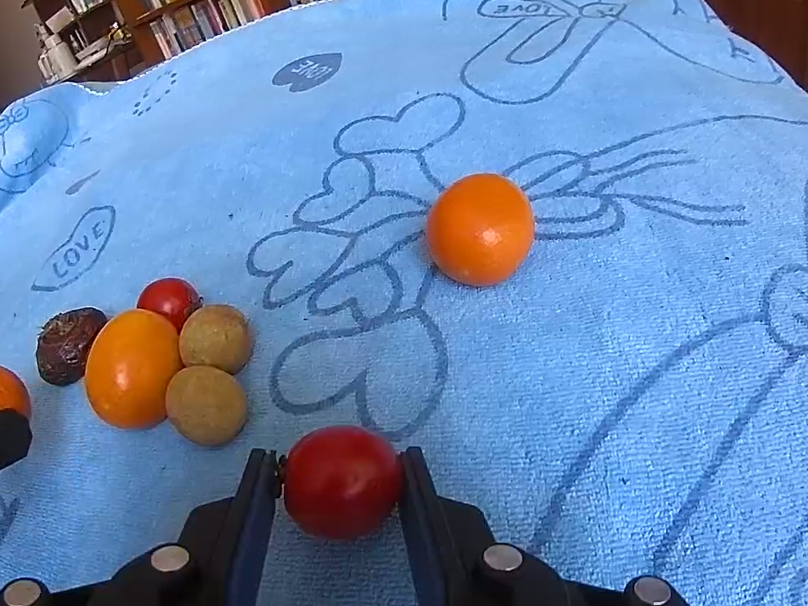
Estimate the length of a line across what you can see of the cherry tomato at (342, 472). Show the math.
Actual size: about 2.7 cm
Edges: (342, 425), (342, 540)
Size in pixels = 540 - 425 = 115 px
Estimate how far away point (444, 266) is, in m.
0.170
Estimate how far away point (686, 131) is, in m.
0.190
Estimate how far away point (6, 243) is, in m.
0.356
